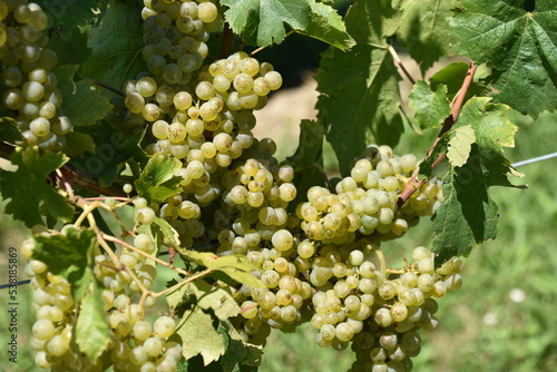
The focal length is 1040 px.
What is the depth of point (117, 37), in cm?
72.0
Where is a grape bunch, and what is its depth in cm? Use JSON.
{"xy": [369, 201], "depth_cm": 72.7}
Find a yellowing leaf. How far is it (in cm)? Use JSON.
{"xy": [226, 265], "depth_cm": 63.4}
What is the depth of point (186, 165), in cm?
69.3
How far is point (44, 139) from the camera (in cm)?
61.2
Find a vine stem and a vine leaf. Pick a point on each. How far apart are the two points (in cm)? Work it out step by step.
Vine stem: pixel (441, 133), depth ~ 77.3 cm
Vine leaf: pixel (475, 182), depth ~ 74.1 cm
Gap across the image ~ 4.1 cm
Depth gap = 77.3 - 74.1 = 3.2 cm
Distance = sqrt(gap across the image**2 + depth gap**2) = sqrt(4.1**2 + 3.2**2) = 5.2 cm
